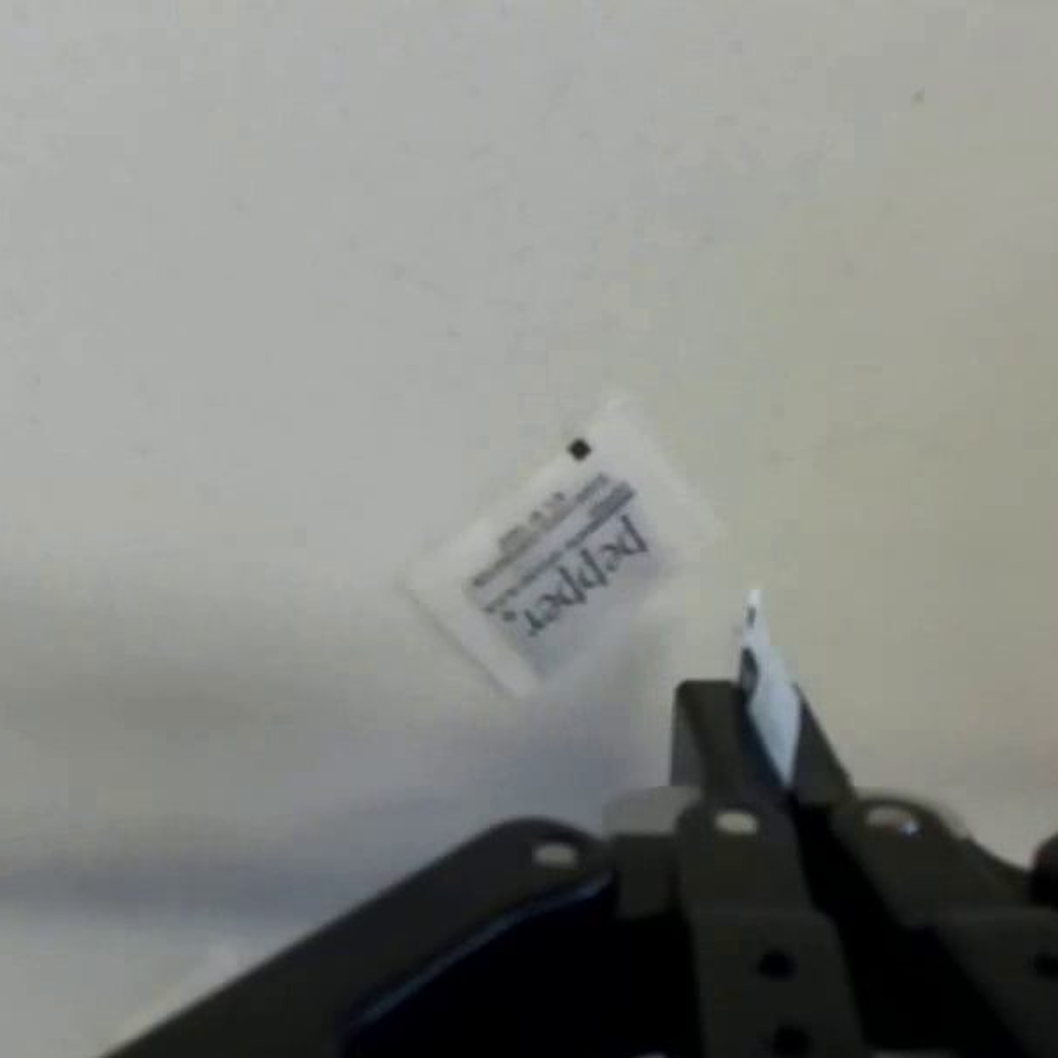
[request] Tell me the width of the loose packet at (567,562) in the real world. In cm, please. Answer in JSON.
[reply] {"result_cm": 2.6}
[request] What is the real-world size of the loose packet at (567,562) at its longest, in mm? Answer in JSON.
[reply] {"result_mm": 41}
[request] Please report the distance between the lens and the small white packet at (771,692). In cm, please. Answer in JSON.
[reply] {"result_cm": 16.0}
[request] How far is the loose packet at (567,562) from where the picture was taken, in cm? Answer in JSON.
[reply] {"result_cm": 18.4}
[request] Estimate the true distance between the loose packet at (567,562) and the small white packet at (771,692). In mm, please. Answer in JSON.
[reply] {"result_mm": 38}
